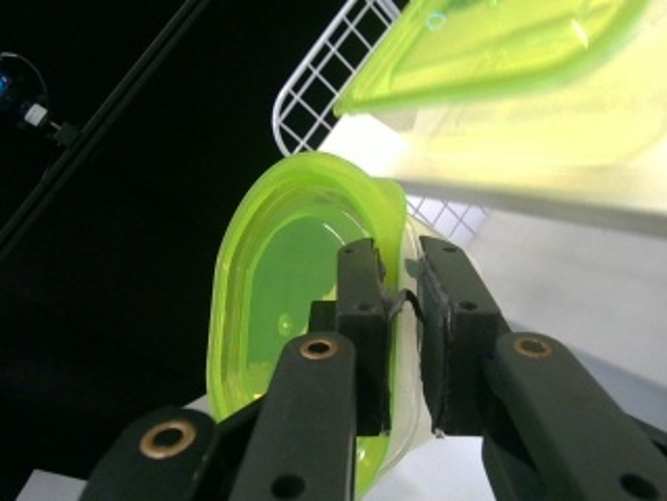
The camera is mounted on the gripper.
The depth at the spot at column 165, row 32 is 1030 mm.
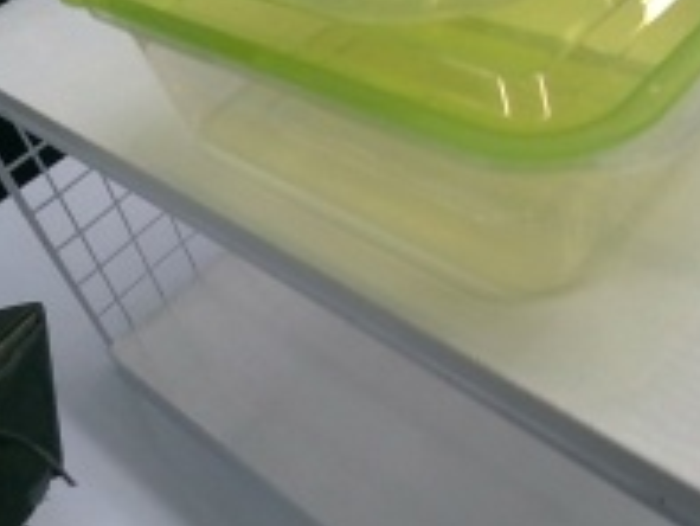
The depth at the spot at column 182, row 5 is 186 mm.
